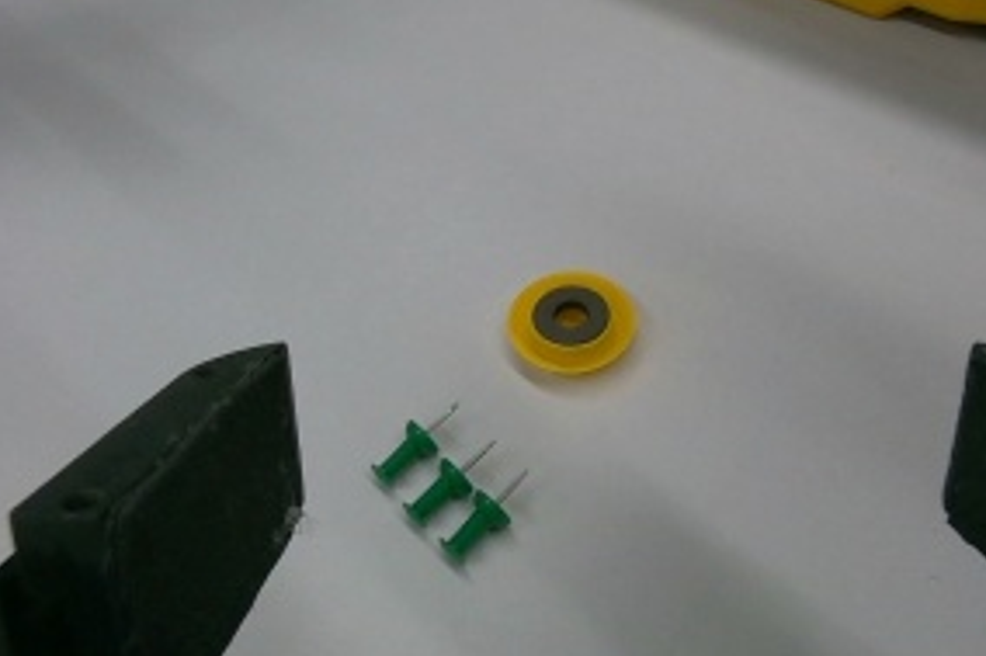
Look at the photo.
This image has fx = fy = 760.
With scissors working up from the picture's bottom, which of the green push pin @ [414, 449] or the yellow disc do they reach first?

the green push pin

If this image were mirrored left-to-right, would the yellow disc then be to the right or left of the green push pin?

left

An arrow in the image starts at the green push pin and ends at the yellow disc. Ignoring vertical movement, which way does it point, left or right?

right

